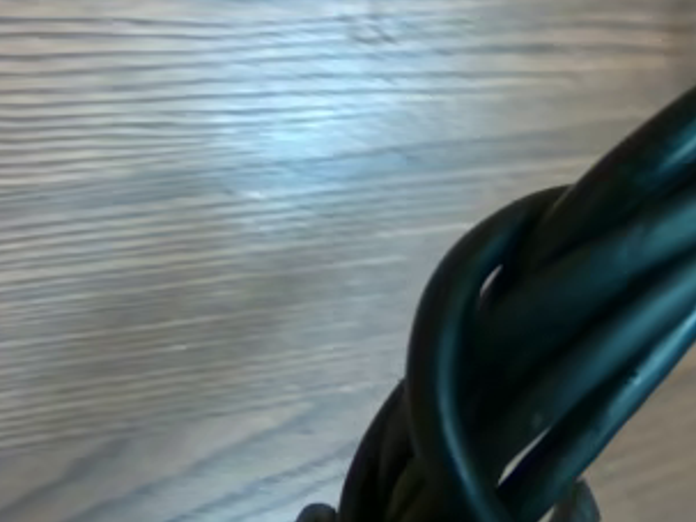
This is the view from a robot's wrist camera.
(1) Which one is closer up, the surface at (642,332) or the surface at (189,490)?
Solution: surface at (642,332)
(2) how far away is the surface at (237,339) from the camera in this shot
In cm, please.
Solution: 27.9
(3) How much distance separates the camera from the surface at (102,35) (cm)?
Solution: 26.7
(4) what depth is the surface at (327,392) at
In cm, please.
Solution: 28.5
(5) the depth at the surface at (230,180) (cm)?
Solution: 27.6
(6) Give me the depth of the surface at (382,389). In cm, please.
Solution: 28.9
